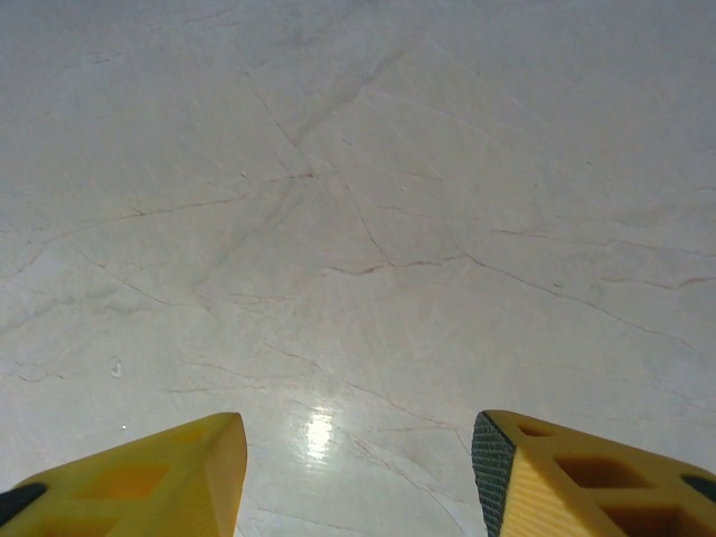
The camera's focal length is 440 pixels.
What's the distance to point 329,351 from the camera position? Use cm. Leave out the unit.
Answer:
22.4
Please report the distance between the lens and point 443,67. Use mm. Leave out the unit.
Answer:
193
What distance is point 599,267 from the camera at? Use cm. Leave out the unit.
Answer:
19.2
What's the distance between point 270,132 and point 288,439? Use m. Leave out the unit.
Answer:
0.159
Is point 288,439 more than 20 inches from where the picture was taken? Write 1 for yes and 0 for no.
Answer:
0
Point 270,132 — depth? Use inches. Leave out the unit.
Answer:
8.4
